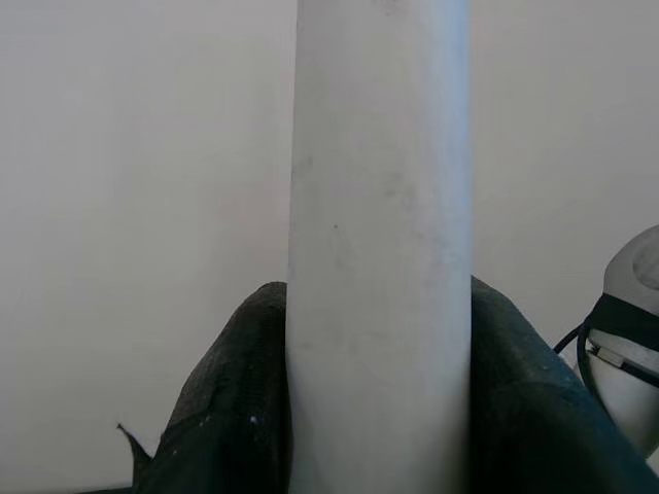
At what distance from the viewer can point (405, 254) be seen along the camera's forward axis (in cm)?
6.1

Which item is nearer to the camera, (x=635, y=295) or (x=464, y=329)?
(x=464, y=329)

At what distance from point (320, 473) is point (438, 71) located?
65 millimetres

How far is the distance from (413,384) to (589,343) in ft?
0.868

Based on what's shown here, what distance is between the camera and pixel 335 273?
0.208 ft

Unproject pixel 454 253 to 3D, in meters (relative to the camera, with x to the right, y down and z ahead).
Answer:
(0.019, 0.001, 0.064)

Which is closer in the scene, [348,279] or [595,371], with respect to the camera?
[348,279]

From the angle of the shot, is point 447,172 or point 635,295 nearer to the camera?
point 447,172

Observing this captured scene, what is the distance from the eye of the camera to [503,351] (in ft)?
0.208

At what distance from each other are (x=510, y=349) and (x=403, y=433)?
2.0 cm

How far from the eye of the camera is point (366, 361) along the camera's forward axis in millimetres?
61

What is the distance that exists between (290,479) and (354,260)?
0.037 m

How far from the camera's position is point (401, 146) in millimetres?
62

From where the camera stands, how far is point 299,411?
0.067 meters

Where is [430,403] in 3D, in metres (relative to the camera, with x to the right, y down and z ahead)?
(0.015, 0.024, 0.062)

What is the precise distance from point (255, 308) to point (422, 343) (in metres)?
0.031

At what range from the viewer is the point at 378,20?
0.062 meters

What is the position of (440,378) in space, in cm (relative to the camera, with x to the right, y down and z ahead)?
(1.6, 2.0, 6.3)

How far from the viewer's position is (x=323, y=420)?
64 millimetres

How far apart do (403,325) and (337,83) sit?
38 millimetres

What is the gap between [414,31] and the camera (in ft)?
0.205
